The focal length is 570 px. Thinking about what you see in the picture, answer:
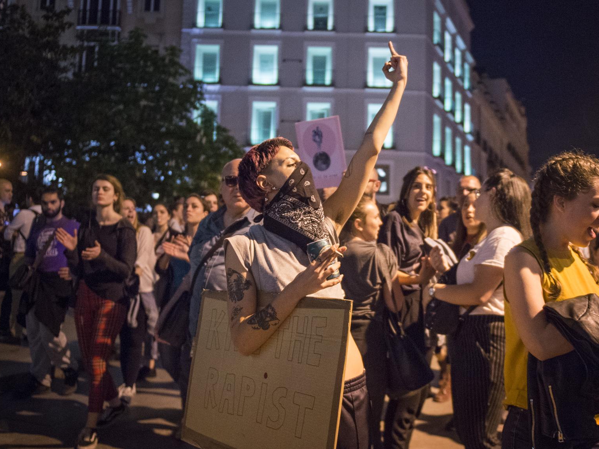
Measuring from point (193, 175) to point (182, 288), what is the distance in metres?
20.4

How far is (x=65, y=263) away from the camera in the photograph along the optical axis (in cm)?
638

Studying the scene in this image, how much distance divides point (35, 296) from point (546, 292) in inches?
212

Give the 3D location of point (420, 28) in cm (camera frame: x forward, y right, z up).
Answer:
(3267, 702, 1135)

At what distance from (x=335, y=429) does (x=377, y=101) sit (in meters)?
31.8

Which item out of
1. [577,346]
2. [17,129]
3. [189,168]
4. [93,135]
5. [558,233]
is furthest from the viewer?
[189,168]

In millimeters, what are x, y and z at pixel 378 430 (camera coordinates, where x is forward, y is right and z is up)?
(3584, 500, -1304)

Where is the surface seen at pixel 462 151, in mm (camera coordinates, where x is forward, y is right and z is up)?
(39728, 11474, 5187)

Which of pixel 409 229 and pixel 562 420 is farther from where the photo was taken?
pixel 409 229

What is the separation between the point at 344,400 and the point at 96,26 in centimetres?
3346

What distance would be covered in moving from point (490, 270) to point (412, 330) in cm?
128

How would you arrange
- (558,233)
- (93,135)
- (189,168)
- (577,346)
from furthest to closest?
(189,168), (93,135), (558,233), (577,346)

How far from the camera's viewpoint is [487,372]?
10.3 feet

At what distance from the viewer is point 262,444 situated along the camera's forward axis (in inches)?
80.3

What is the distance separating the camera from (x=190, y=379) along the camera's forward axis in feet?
7.72

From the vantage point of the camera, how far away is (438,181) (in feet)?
111

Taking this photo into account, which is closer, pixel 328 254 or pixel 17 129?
pixel 328 254

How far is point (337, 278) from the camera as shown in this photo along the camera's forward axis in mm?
2012

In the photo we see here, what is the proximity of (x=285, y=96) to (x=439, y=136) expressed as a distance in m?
10.1

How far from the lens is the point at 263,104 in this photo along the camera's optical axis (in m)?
32.8

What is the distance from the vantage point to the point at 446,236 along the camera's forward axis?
289 inches

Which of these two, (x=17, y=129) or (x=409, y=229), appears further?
(x=17, y=129)

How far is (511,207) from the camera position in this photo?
3.26 metres
